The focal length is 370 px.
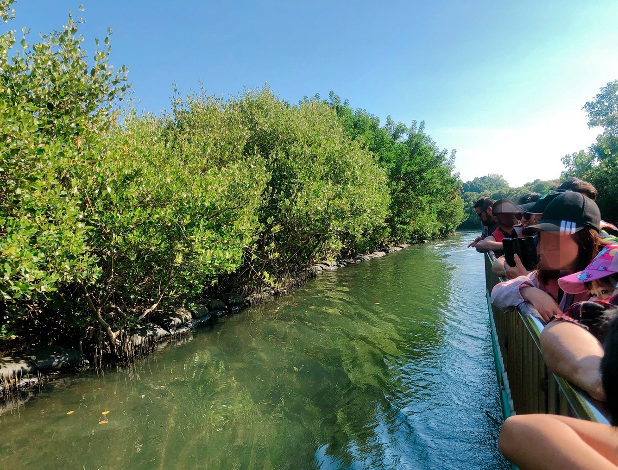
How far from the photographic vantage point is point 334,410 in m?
5.96

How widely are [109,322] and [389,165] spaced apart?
2970 cm

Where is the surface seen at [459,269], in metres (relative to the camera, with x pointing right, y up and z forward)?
(7.87, -1.81, 19.38)

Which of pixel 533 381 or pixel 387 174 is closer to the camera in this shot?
pixel 533 381

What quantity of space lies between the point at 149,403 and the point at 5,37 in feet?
22.9

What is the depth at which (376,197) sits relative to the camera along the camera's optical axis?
67.5ft

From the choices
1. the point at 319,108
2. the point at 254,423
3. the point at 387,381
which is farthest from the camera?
the point at 319,108

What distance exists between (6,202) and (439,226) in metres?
45.4

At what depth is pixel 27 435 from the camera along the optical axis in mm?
5801

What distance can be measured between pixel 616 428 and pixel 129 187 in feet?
26.9

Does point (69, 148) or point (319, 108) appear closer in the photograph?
point (69, 148)

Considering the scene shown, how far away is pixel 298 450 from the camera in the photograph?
5.01 meters

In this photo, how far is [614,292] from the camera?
206 centimetres

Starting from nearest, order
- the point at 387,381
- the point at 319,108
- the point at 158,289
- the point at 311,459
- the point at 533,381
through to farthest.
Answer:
the point at 533,381 → the point at 311,459 → the point at 387,381 → the point at 158,289 → the point at 319,108

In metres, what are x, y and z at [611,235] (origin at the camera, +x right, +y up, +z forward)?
(2.23, 0.00, 2.73)

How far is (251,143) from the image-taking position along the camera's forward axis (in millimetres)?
18031

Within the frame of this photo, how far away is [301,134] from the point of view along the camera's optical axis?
18.6 metres

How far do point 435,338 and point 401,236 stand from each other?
29.1 metres

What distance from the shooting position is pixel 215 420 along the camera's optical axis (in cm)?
592

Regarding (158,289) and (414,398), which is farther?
(158,289)

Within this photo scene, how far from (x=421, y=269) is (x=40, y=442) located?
713 inches

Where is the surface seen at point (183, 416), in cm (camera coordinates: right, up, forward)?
(-207, -299, 610)

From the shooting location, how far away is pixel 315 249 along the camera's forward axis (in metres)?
19.1
